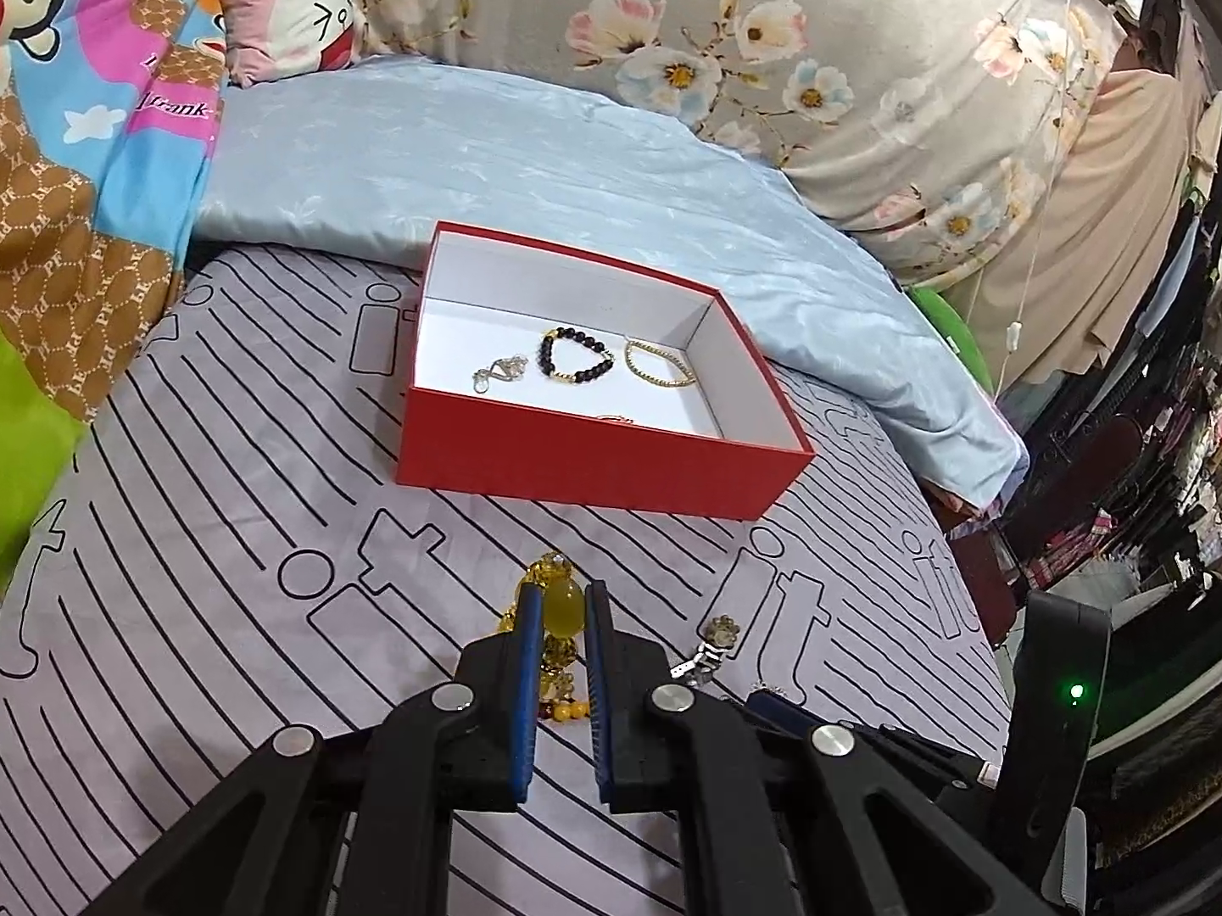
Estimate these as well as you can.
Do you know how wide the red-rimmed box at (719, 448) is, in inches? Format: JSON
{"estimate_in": 10}
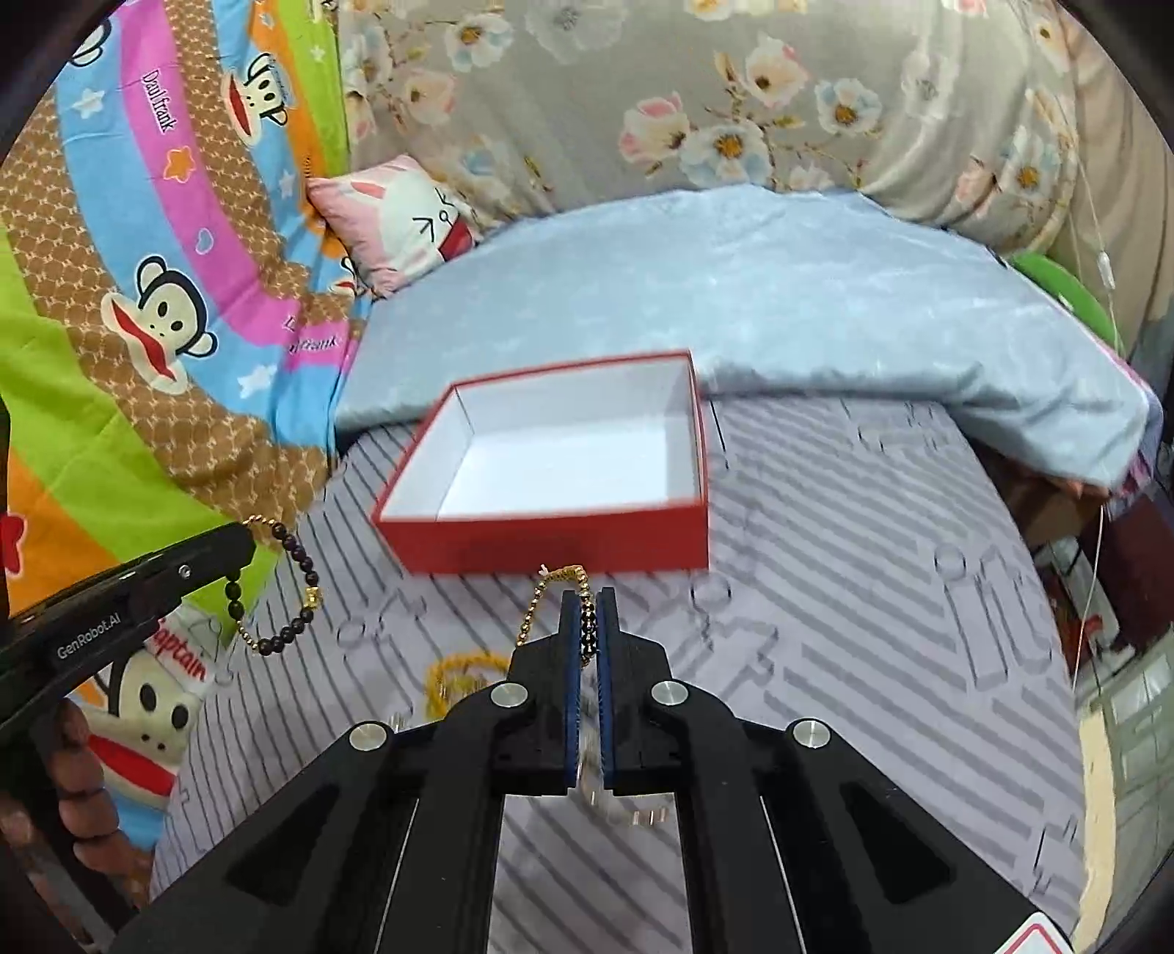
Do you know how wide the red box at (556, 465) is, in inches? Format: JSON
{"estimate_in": 10}
